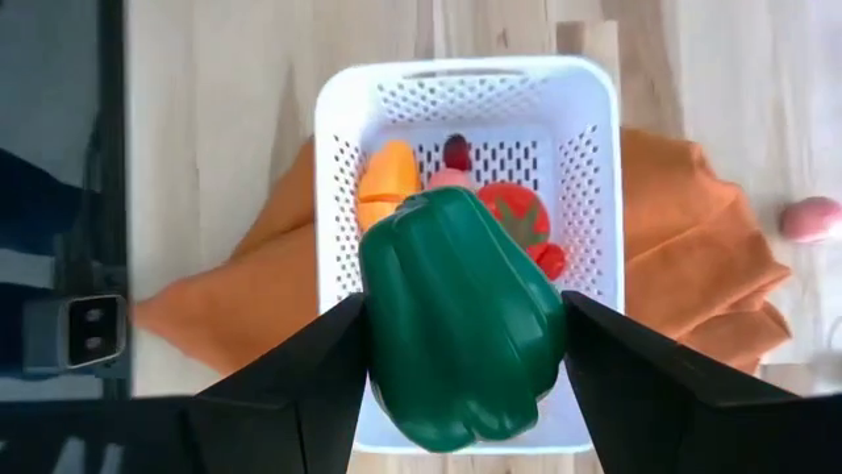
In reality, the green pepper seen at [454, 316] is 1.6 inches wide.
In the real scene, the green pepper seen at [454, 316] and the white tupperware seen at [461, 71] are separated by 6.9 inches, point to point.
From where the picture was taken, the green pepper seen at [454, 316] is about 3.3 inches away.
